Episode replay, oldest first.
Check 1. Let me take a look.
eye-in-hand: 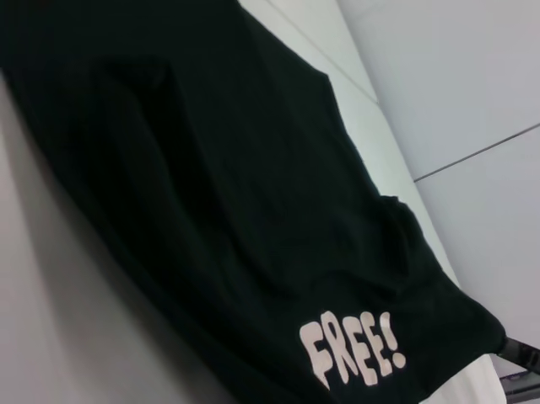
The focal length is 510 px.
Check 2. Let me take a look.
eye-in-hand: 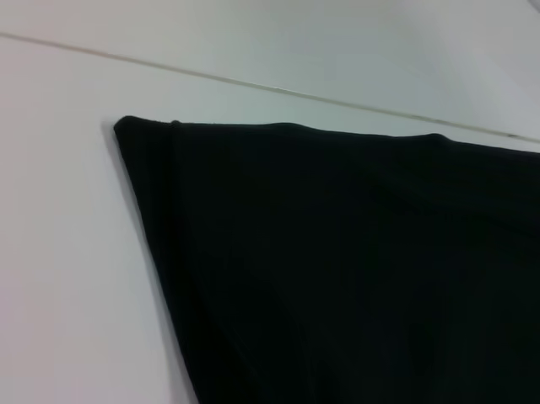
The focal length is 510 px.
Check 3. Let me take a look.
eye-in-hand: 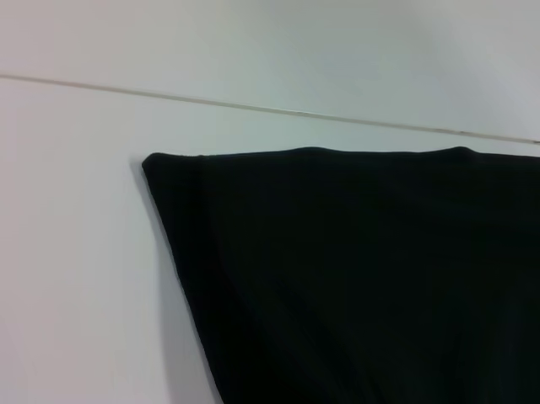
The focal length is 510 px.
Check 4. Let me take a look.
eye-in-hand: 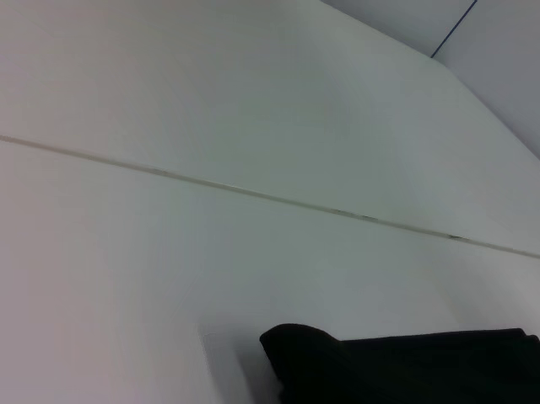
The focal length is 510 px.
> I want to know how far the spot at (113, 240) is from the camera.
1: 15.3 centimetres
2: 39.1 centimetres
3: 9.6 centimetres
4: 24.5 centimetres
4
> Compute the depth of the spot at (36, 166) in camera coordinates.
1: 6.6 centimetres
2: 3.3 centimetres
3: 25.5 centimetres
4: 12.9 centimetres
3
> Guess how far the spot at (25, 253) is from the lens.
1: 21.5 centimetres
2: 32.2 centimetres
1
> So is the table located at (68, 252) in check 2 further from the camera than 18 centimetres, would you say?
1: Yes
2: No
1
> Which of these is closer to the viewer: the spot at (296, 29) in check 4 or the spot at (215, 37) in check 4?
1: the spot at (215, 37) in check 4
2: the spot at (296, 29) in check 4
1
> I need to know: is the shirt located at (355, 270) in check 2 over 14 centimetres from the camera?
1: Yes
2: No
1
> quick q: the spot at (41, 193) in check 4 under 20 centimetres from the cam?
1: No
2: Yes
1
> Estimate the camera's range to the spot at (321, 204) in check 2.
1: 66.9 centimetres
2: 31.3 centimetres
2
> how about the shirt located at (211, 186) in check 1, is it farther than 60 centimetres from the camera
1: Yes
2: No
2
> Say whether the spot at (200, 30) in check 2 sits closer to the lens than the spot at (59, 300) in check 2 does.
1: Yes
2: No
2
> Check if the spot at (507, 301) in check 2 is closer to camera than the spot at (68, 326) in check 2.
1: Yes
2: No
2
